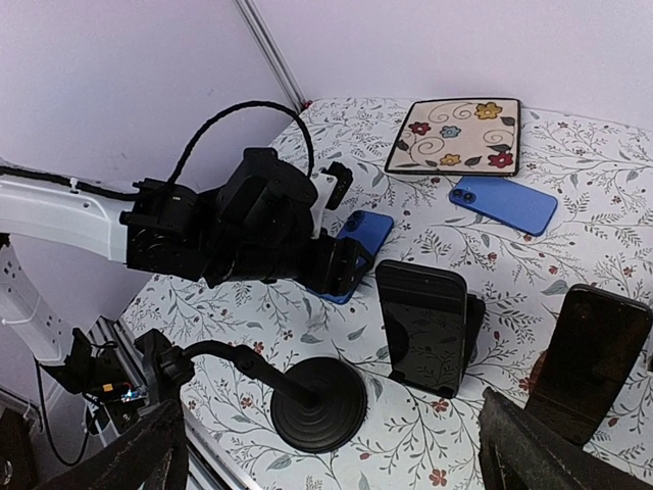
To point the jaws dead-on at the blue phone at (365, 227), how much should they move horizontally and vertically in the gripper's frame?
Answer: Right by 0.054 meters, down by 0.101 meters.
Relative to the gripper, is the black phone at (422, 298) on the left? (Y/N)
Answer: N.
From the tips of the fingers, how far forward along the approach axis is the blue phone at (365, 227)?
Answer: About 0.392 meters.
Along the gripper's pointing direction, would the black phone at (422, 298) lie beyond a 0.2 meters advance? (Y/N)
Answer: N.
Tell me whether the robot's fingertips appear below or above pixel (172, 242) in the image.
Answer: Below.
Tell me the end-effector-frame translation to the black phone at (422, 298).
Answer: Right by 0.068 meters, down by 0.054 meters, forward by 0.143 meters.
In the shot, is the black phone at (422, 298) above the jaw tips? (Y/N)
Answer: Y.
